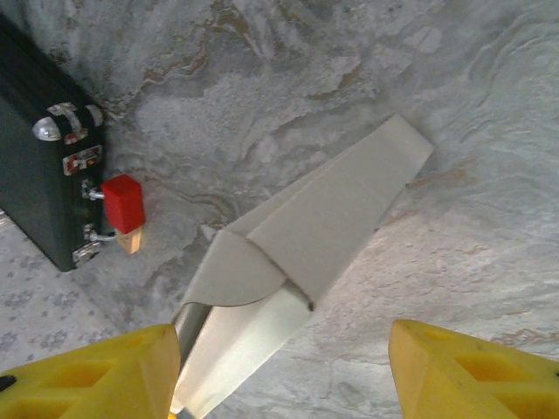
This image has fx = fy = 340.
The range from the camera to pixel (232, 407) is 56.6 cm.
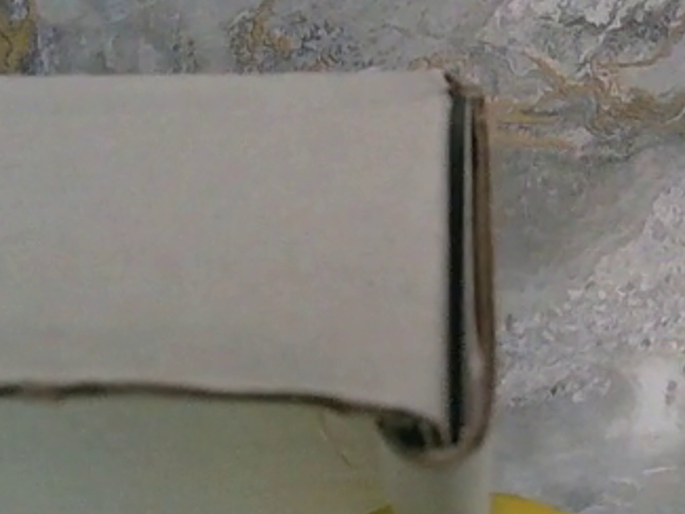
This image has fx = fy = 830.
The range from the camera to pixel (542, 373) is 16.9 cm.
